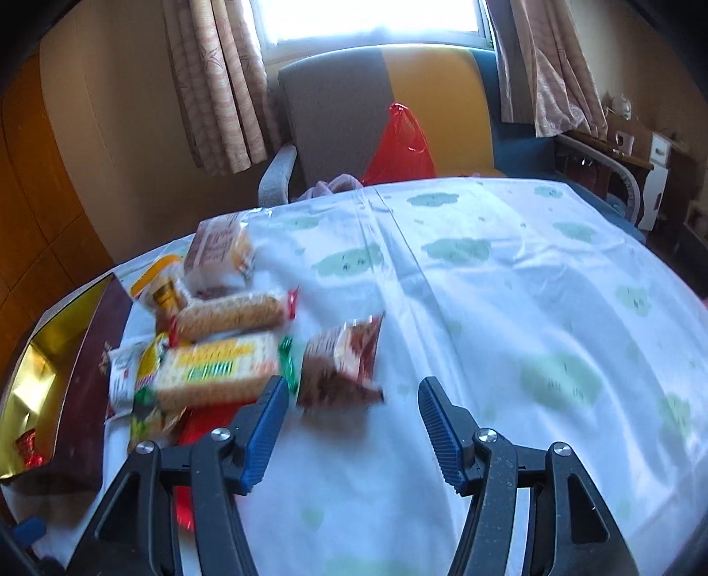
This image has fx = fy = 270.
In three-dimensional space, how far apart are the red bag at pixel (x=402, y=157) and the crinkled red packet at pixel (x=337, y=363)? In inches, please. Roughly is fine. -> 21
Which is at a greater distance from the camera, the crinkled red packet at pixel (x=337, y=363) or the red bag at pixel (x=402, y=157)? -> red bag
Test: the crinkled red packet at pixel (x=337, y=363) width greater than 2.4 inches? -> no
